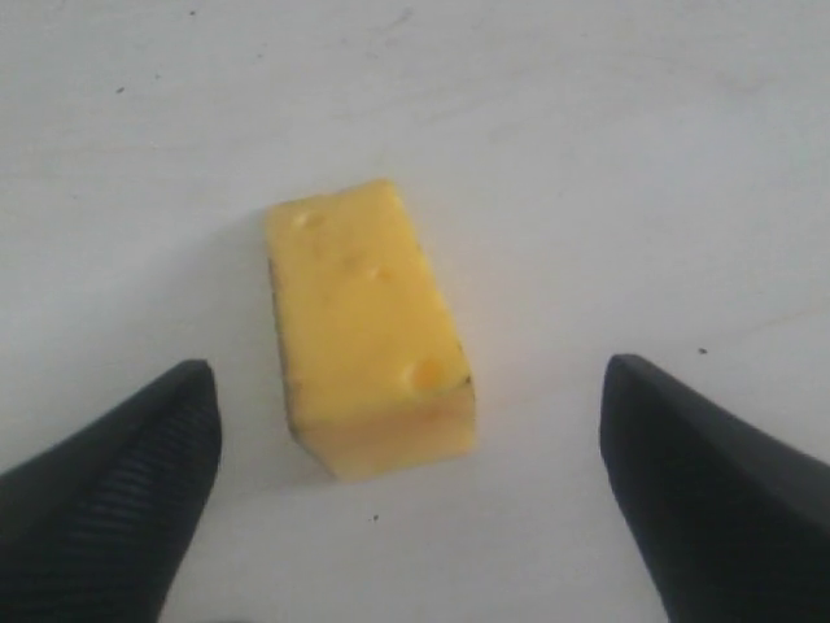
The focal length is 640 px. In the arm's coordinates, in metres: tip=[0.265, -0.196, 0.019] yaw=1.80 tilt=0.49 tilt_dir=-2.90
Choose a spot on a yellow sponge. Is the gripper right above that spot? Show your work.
Yellow sponge: at (370, 331)
Going straight down, the gripper lands at: (420, 447)
Offset right in the image ~ -0.010 m
Offset up in the image ~ 0.023 m
Image right, in the arm's axes = (cos(yaw), sin(yaw)) = (cos(1.80), sin(1.80)) = (-0.227, 0.974)
Image up, in the arm's axes = (-sin(yaw), cos(yaw)) = (-0.974, -0.227)
Move = offset right * image right + offset up * image up = -0.010 * (-0.227, 0.974) + 0.023 * (-0.974, -0.227) = (-0.020, -0.015) m
New position = tip + move = (0.265, -0.196) + (-0.020, -0.015) = (0.245, -0.211) m
Length of the move = sqrt((-0.020)**2 + (-0.015)**2) = 0.025 m
Lined up (within 0.02 m)? 0.025 >= 0.02, so no
